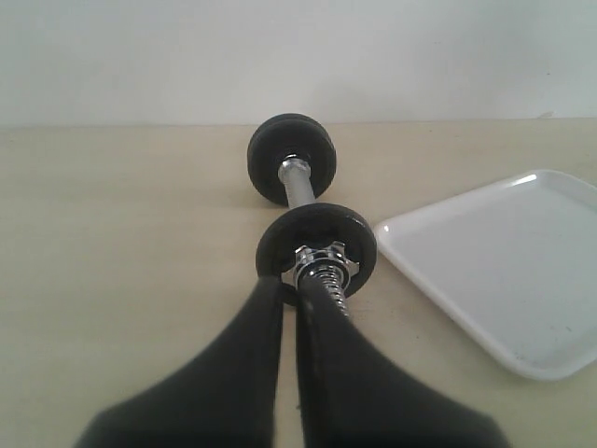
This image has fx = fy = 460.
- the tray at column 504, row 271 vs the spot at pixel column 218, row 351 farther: The tray at column 504, row 271
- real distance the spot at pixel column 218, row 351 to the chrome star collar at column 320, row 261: 0.24 m
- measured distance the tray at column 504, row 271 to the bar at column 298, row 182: 0.20 m
